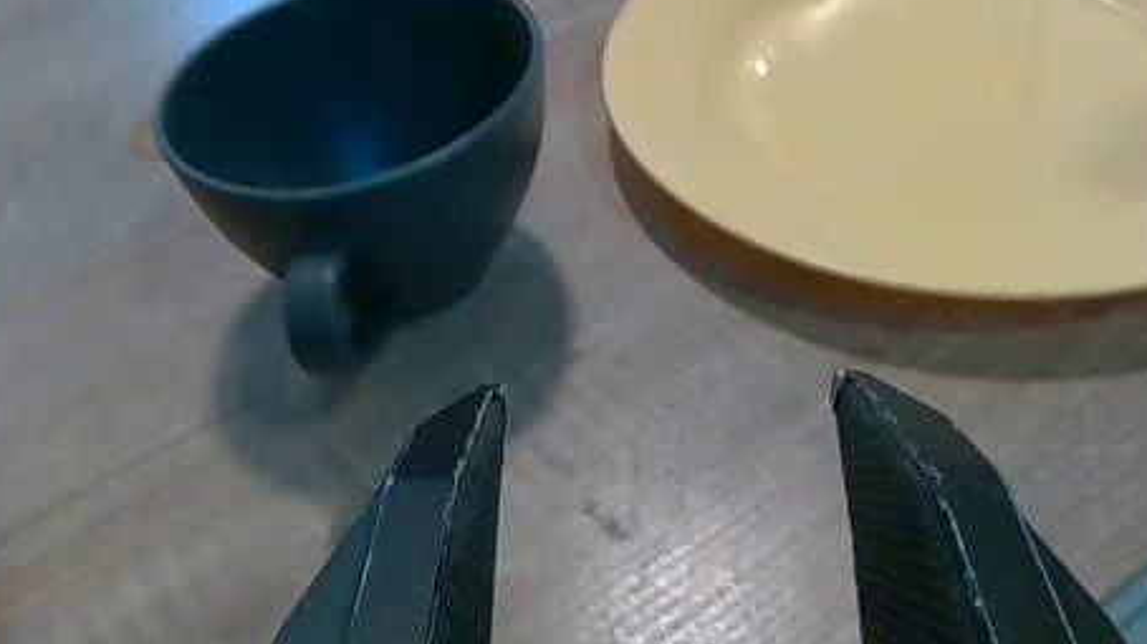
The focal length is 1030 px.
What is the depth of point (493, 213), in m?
0.245
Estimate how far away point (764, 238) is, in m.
0.269
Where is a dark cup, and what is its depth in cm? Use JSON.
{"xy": [352, 130], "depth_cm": 28.9}
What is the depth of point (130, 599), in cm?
23.0
